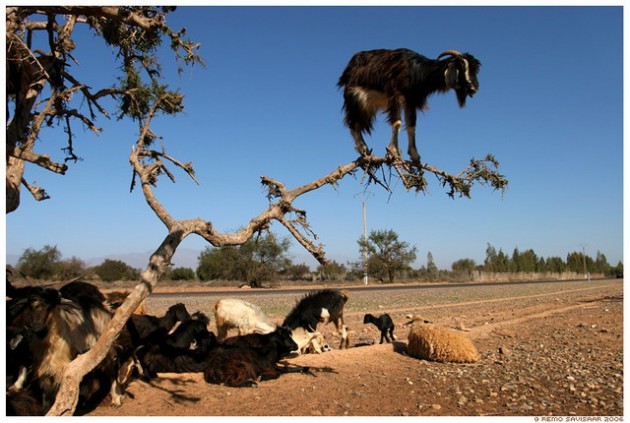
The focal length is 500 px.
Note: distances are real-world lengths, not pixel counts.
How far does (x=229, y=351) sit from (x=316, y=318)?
2.69 metres

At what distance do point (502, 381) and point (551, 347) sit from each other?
10.9 ft

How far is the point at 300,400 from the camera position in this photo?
6.24 metres

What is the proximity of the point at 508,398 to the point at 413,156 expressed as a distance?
339 centimetres

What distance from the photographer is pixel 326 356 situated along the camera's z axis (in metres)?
8.72

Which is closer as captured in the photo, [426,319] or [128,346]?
[128,346]

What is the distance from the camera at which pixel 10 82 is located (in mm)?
5988

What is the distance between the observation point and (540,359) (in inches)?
348

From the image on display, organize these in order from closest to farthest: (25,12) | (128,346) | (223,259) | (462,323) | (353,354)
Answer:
(25,12)
(128,346)
(353,354)
(462,323)
(223,259)

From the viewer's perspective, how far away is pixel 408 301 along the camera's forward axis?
78.8ft

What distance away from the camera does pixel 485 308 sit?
20.2m

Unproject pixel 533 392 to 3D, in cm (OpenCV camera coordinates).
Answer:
(298, 247, 677)

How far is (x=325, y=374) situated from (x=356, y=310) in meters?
11.4

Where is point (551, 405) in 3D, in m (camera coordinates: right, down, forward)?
(2.96, 2.42, 6.21)

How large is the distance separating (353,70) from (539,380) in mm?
5275

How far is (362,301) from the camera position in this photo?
23.7m

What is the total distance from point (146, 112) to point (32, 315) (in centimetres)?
316

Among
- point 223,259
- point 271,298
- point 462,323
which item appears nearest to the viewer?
point 462,323

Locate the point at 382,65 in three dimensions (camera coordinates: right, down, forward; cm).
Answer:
(84, -182, 618)

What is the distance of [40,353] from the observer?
5.36m

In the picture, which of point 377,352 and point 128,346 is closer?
point 128,346

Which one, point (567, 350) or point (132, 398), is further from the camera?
point (567, 350)

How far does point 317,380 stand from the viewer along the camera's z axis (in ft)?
23.6
